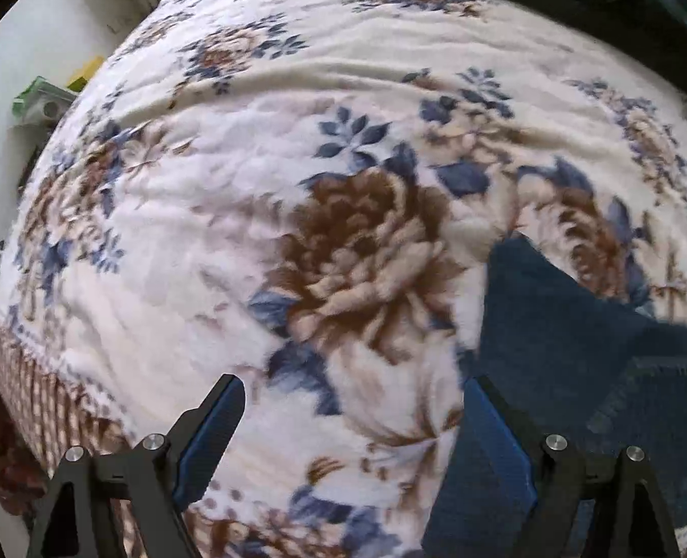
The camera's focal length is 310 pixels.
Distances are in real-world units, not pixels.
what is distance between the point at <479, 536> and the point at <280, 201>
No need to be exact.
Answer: 29 cm
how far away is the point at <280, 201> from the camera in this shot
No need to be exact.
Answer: 24 cm
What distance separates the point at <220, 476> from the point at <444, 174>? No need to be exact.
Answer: 28 cm
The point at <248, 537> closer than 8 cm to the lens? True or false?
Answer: False
